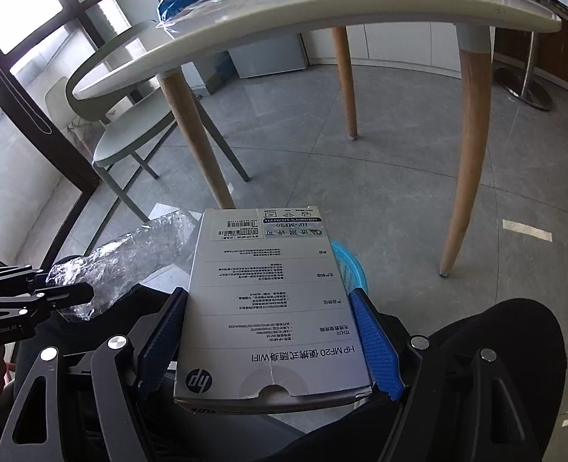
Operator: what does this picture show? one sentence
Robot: A two-sided gripper holding a white HP product box near a white table with wooden legs on a grey tiled floor.
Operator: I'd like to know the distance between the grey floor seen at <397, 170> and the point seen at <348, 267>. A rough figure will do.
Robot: The distance from the grey floor seen at <397, 170> to the point seen at <348, 267> is 621 millimeters.
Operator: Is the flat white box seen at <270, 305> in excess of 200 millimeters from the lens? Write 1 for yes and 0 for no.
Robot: 0
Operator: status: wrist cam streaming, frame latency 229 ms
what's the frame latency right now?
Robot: 229 ms
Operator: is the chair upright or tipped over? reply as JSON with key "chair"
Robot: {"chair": "upright"}
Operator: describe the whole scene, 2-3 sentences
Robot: A gripper with black arms and blue pads holds a white HP box with printed text in front of the camera. Behind it is a round-edged white table on wooden legs, with a pale green-grey chair to the left on a grey tiled floor. Some crinkled clear plastic is at the left, and there are white cabinets at the back.
